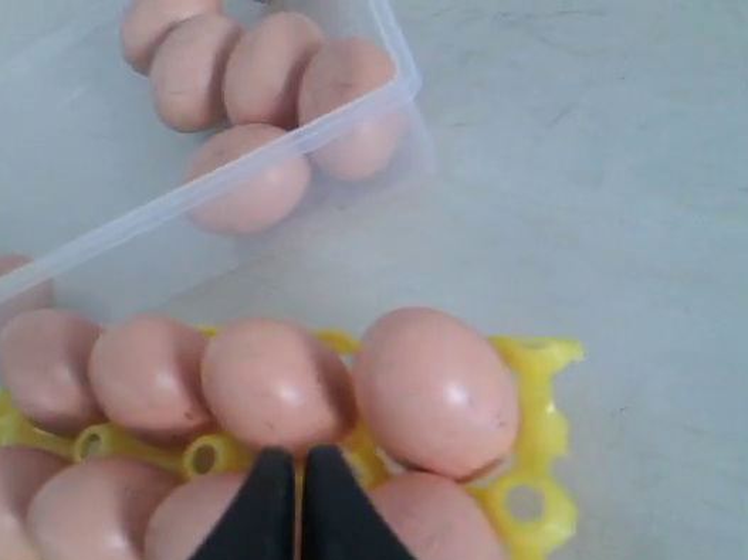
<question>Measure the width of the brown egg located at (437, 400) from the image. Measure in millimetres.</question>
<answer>roughly 38mm</answer>
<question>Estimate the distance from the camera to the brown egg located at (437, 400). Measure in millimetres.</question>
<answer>Roughly 171mm.</answer>
